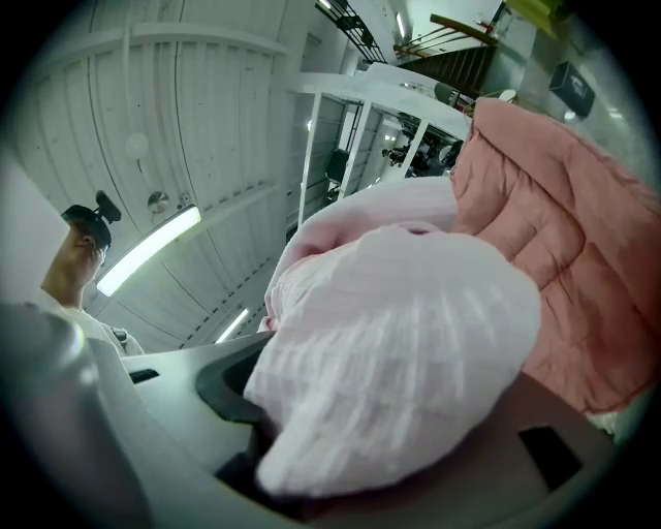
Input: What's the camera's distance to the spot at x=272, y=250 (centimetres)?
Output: Estimated at 350.8 centimetres.
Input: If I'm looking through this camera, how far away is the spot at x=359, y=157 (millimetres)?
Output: The depth is 1282 millimetres.
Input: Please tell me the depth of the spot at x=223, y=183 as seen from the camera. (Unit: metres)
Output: 1.602 metres.
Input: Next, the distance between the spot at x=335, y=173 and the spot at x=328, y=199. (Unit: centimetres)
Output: That's roughly 46.8 centimetres.
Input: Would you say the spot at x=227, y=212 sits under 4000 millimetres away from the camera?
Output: Yes
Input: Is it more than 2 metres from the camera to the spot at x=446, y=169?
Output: No
